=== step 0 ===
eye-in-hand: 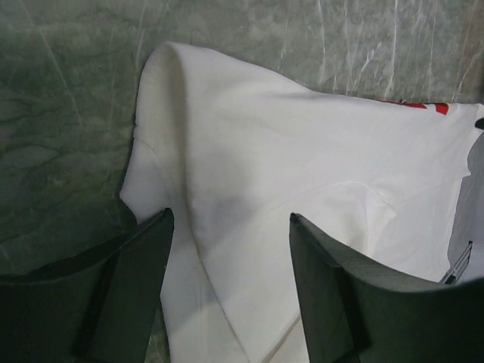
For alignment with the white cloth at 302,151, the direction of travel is right.
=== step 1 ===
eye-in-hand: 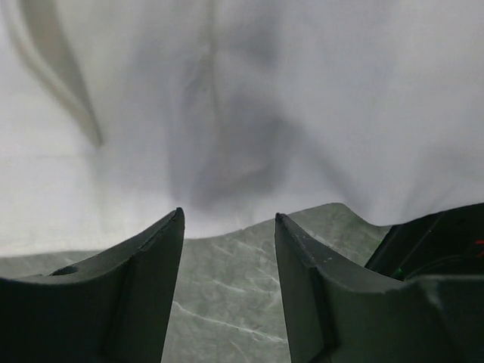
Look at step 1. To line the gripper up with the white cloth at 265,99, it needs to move 0.017 meters right.
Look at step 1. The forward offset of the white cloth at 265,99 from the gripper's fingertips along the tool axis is 0.037 meters.
